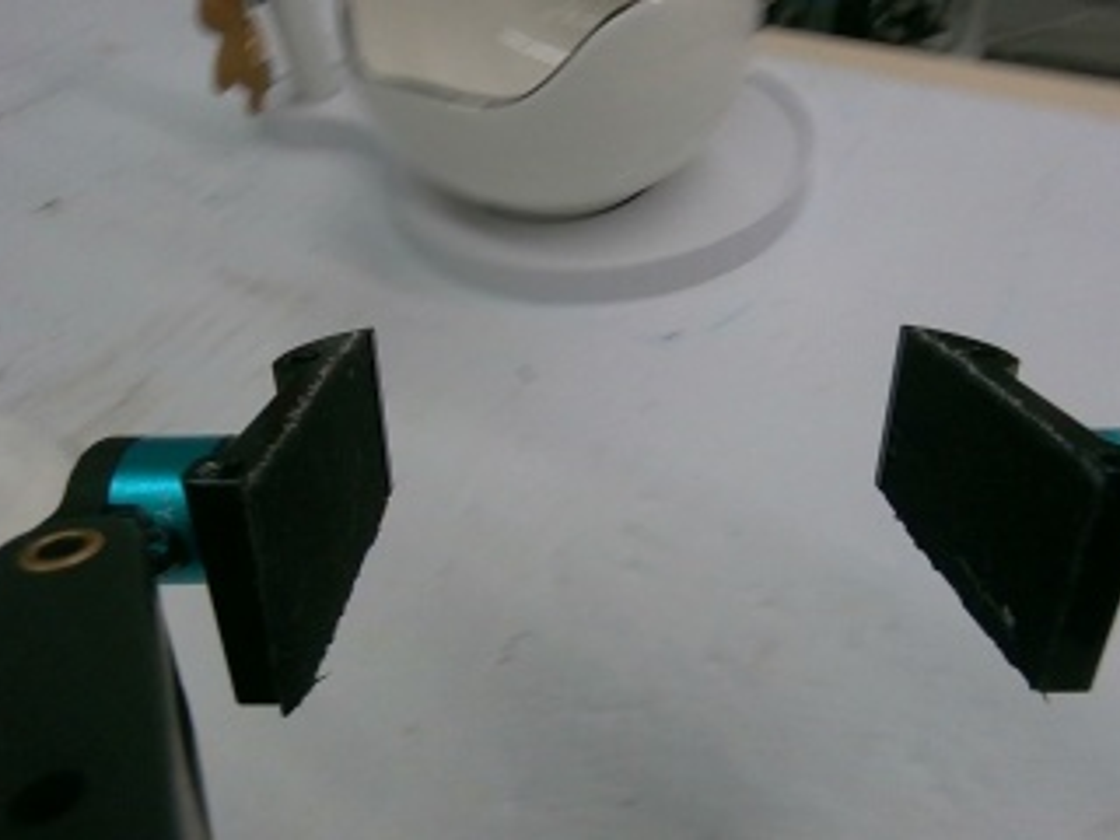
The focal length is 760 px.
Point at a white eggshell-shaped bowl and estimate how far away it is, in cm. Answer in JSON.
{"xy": [551, 96], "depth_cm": 20.2}
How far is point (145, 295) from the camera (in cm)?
27.8
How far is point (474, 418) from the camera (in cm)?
22.3
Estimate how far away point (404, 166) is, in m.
0.294
